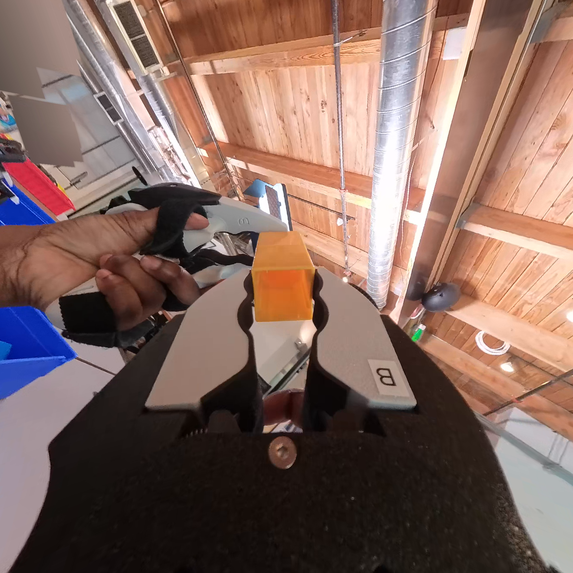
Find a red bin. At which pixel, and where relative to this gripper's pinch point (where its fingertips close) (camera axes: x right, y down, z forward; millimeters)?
[39,186], offset (-1355, -539, 1178)

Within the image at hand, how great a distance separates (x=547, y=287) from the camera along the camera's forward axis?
2304mm

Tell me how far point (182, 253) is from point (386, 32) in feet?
6.00

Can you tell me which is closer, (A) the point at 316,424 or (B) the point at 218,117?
(A) the point at 316,424

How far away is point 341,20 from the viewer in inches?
81.20

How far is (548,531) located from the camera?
2.95 m

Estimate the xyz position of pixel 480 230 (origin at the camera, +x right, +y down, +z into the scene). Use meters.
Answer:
(1.705, -0.492, 2.114)

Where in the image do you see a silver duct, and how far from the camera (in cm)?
(394, 154), 169.8 cm

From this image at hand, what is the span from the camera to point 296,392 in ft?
0.37

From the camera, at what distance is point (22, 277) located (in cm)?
13.6

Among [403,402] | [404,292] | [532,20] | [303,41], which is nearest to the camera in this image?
[403,402]

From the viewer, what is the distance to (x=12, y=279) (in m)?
0.14

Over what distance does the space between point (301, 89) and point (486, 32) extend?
2.33 meters

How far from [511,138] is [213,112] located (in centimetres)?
438.6

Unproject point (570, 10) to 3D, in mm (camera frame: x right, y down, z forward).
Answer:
(1394, -1355, 1180)

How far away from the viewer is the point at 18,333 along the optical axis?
1.343 feet

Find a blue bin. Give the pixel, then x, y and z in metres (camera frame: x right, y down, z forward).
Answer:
(27, 349), at (-0.438, 0.107, 0.407)

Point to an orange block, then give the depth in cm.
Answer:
[282, 295], 12.3 cm

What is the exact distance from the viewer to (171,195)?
18.1 cm

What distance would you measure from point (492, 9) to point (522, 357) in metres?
3.61

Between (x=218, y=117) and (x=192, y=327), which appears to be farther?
(x=218, y=117)
